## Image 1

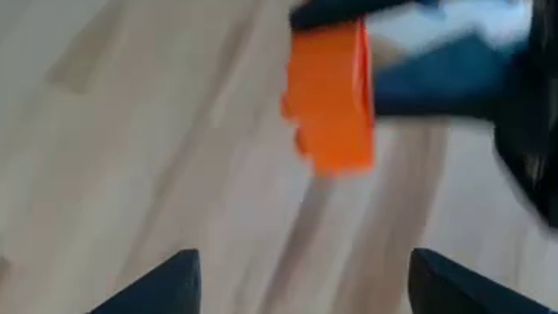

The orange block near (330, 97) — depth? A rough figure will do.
0.14m
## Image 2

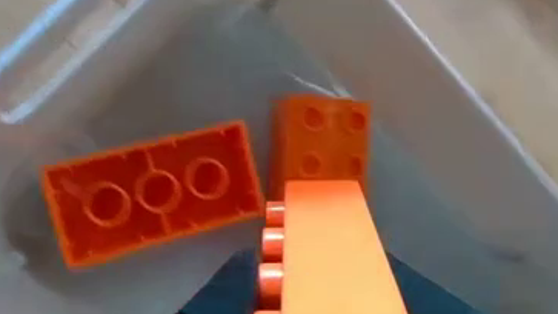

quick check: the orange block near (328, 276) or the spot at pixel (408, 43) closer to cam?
the orange block near (328, 276)
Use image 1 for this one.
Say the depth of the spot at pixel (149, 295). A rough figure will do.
0.08m
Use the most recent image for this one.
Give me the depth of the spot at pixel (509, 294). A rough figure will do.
0.22m
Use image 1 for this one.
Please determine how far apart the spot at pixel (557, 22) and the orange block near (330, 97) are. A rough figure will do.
0.08m
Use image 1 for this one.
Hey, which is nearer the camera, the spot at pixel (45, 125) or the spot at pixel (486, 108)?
the spot at pixel (486, 108)
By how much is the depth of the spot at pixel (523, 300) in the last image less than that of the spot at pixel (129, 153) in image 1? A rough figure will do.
0.15m
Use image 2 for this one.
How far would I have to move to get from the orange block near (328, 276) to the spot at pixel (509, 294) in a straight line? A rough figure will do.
0.17m
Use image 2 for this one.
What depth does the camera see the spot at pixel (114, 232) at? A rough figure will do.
0.15m
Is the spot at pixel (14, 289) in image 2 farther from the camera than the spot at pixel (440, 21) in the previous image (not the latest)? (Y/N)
N
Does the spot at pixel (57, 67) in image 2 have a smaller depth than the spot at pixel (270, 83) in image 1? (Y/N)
Y
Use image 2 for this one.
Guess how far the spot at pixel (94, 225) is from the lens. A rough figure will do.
0.15m
